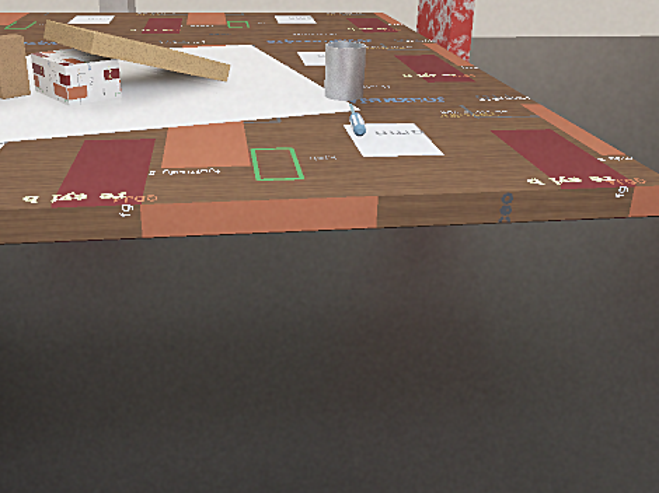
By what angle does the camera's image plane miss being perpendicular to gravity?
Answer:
~64°
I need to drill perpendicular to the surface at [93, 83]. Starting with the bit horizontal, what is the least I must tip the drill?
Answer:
~0°
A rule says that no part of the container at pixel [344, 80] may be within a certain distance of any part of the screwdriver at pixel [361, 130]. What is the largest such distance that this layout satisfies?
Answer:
~0.040 meters
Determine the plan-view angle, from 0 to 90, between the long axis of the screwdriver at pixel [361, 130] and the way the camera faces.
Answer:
~5°
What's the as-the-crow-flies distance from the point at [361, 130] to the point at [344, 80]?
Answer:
~0.136 meters
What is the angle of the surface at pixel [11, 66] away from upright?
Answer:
~0°
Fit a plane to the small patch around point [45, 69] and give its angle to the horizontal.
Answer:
~90°
